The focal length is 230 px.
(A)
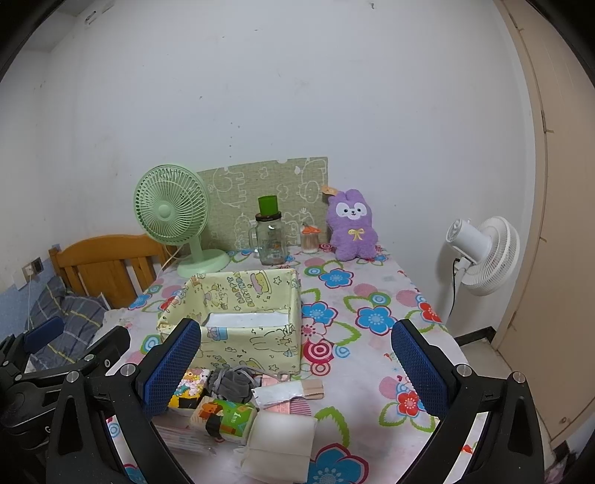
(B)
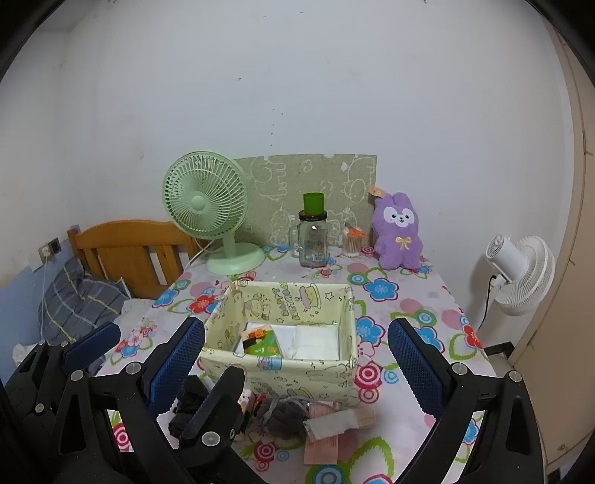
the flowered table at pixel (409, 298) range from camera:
44.7cm.
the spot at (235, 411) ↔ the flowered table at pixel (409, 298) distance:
45.7cm.
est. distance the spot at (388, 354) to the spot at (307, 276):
28.8cm.
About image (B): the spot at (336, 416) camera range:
22.2cm.
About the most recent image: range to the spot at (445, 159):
54.6cm.
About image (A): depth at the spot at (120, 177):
64.8cm.
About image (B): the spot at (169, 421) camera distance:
22.2cm.
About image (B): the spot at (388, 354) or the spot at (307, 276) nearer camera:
The spot at (388, 354).
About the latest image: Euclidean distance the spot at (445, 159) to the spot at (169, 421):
88.7cm.
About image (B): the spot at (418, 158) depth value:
56.2cm.
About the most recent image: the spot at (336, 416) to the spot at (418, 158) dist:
66.2cm.
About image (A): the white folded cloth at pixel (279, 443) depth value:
17.9cm.
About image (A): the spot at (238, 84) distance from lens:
55.3cm.
